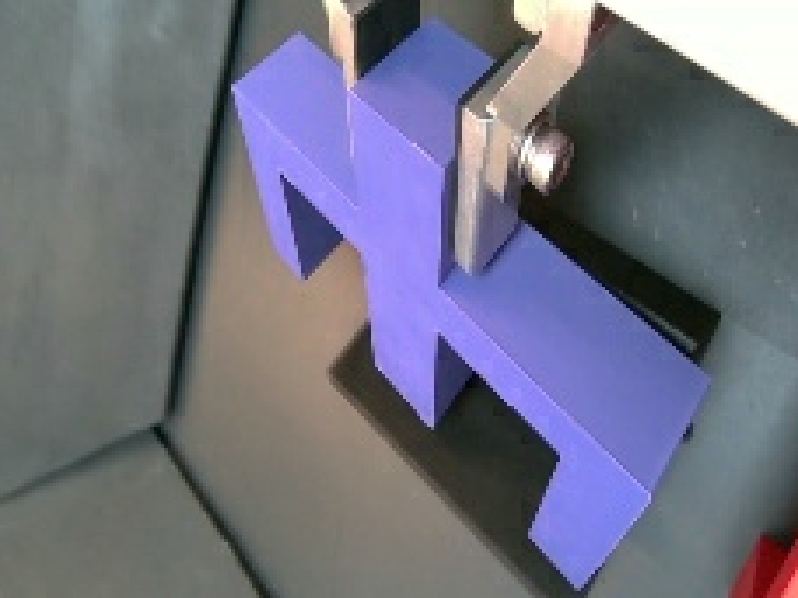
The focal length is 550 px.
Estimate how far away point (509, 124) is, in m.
0.106
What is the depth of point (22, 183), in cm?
32.2
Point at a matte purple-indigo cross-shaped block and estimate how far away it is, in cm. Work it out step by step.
Pixel: (369, 166)
Edges: (286, 46), (660, 476)
Span in the image = √((660 - 286)² + (476 - 46)²) = 570 px
Physical span ≈ 15.4 cm
Distance from the camera = focal length · physical span / span in the image = 550 · 15.4 / 570 = 14.9 cm
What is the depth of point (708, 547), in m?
0.184
